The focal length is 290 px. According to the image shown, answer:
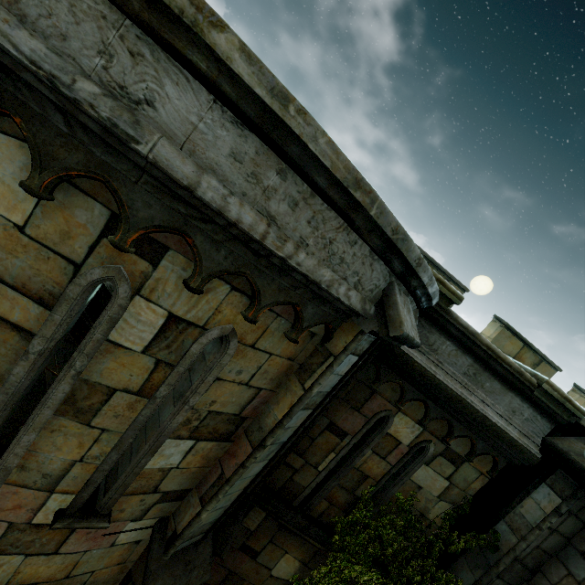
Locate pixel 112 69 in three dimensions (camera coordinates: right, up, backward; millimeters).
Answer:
(-991, 1233, -1614)

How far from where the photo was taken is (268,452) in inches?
144

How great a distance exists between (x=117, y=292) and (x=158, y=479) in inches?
93.3

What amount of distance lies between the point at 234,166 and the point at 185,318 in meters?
1.30

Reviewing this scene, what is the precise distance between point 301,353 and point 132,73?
276cm

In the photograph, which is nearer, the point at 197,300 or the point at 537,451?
the point at 197,300

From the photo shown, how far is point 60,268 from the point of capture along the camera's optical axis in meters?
2.10

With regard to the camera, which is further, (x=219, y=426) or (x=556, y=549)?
(x=556, y=549)

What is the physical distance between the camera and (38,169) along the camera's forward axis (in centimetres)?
182

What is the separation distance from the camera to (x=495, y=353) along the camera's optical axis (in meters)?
4.65

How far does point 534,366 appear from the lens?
28.9 feet

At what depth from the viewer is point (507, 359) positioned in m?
4.68

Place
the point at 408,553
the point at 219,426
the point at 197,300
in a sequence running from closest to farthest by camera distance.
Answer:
the point at 197,300, the point at 219,426, the point at 408,553

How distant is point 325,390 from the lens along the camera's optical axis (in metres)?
3.59

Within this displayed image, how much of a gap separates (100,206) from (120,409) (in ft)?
5.81

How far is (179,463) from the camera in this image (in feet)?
10.9

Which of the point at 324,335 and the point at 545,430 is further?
the point at 545,430

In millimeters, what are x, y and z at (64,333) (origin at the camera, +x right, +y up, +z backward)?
(-1826, -326, -2342)

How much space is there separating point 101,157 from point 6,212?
0.79m

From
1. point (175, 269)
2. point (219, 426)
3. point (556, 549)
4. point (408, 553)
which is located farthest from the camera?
point (408, 553)

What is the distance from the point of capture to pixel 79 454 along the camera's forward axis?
2.69 metres

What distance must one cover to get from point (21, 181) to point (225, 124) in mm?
1333

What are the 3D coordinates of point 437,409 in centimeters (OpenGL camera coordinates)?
(250, -203, -505)
